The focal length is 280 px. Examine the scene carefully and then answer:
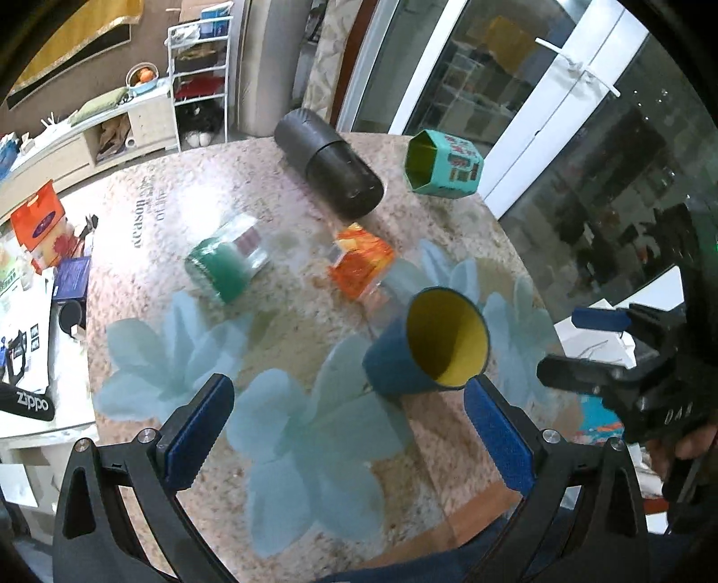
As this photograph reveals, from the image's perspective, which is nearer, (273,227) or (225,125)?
(273,227)

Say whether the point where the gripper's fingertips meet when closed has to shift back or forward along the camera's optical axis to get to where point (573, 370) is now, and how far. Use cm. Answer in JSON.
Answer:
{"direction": "back", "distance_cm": 2.5}

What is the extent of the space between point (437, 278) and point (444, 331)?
5.34 inches

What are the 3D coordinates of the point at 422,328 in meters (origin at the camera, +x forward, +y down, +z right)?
(0.233, 0.027, 0.060)

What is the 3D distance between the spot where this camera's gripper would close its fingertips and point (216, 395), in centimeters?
6.5

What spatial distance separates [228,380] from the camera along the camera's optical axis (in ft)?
0.34

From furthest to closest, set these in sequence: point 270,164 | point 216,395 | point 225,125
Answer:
point 225,125, point 270,164, point 216,395

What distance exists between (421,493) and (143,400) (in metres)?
0.29

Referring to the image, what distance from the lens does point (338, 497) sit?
20.9 cm

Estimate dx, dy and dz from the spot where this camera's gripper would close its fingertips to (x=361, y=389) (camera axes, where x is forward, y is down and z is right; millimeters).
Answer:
(131, 55, 9)

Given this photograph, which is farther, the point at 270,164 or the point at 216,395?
the point at 270,164

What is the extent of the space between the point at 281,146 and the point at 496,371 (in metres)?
0.42

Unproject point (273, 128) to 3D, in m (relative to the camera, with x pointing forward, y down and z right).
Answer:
(1.393, -1.024, -0.483)

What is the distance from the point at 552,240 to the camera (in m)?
1.01

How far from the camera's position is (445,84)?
1469mm

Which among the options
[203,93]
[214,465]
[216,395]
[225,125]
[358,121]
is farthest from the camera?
[358,121]

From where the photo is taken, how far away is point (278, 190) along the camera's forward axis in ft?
1.12

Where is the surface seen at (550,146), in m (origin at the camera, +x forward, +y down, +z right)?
(0.524, -0.416, 0.542)

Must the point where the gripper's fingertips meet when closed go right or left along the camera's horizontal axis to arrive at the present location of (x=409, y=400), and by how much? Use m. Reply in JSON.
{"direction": "right", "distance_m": 0.059}

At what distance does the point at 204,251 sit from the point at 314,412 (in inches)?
6.93

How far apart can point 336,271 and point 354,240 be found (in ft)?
0.12

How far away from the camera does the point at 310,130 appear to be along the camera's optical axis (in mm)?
305

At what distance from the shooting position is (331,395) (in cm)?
25.1

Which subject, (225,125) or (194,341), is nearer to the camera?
(194,341)

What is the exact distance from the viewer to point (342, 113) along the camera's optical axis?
1426mm

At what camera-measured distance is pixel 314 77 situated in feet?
3.64

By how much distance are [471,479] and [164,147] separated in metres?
1.92
